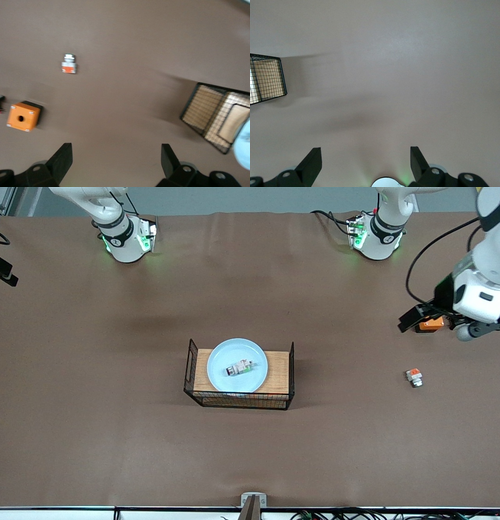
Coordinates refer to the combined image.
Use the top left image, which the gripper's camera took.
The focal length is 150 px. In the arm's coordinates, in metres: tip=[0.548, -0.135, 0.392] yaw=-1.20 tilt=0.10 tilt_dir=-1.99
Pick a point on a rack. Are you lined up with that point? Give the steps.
Rack: pixel (214, 117)
Spot straight below the gripper: (115, 94)
Gap right in the picture ≈ 0.278 m
Gap up in the picture ≈ -0.049 m
Picture right, in the arm's axes = (cos(yaw), sin(yaw)) = (cos(-1.20), sin(-1.20)) = (0.362, -0.932)
Picture up, in the arm's axes = (-sin(yaw), cos(yaw)) = (0.932, 0.362)
Move = gap right × picture right + gap up × picture up = 0.278 × (0.362, -0.932) + (-0.049) × (0.932, 0.362) = (0.055, -0.277) m
New position = tip + move = (0.548, -0.135) + (0.055, -0.277) = (0.603, -0.412) m
Length of the move = √(0.055² + (-0.277)²) = 0.282 m
Lined up (within 0.02 m)? 0.282 ≥ 0.02, so no
